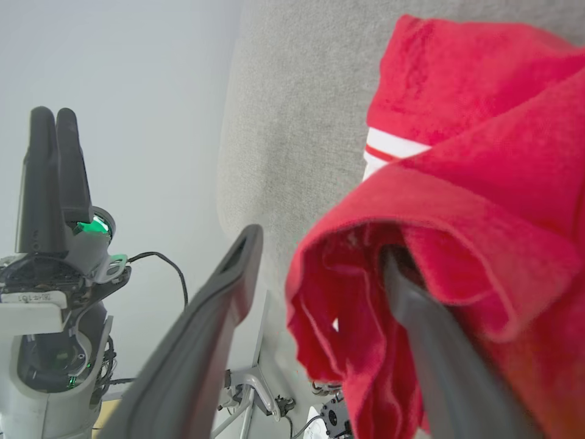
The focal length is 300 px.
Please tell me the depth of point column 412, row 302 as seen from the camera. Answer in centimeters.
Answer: 7.5 centimeters
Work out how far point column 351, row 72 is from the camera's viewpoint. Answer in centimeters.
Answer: 18.6 centimeters
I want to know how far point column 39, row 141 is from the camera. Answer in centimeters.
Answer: 18.3 centimeters
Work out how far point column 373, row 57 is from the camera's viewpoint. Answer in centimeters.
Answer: 16.8 centimeters
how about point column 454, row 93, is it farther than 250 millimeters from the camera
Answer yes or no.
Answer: no
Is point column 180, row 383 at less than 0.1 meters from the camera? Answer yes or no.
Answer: yes
